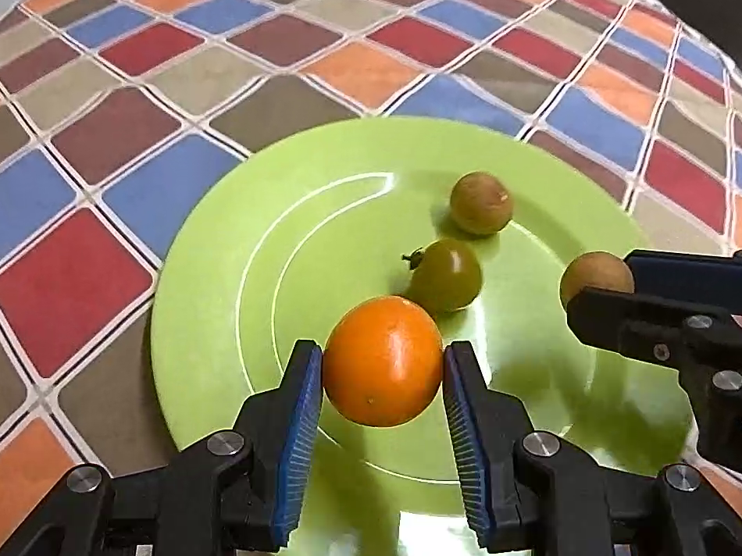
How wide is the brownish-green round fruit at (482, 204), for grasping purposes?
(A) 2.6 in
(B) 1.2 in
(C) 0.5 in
(B) 1.2 in
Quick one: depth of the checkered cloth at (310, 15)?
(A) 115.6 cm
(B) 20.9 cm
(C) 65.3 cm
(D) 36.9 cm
(D) 36.9 cm
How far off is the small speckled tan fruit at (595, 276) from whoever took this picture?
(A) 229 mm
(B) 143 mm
(B) 143 mm
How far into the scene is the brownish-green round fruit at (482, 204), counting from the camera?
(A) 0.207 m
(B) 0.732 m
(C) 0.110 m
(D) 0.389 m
(A) 0.207 m
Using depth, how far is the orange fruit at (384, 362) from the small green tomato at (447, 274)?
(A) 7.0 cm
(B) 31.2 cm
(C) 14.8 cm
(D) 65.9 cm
(A) 7.0 cm
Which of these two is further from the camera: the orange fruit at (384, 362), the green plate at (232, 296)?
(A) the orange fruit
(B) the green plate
(B) the green plate
